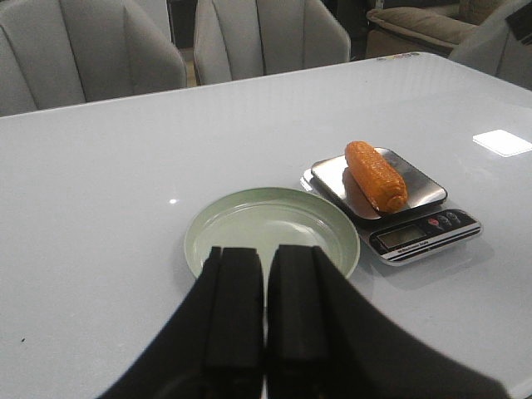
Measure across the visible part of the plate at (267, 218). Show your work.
Physical size ≈ 19.7 cm
Edges: (185, 237), (357, 237)
Apparent size = 357 − 185 = 172 px
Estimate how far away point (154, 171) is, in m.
0.635
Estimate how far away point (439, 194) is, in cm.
51.8
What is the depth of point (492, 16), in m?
1.071
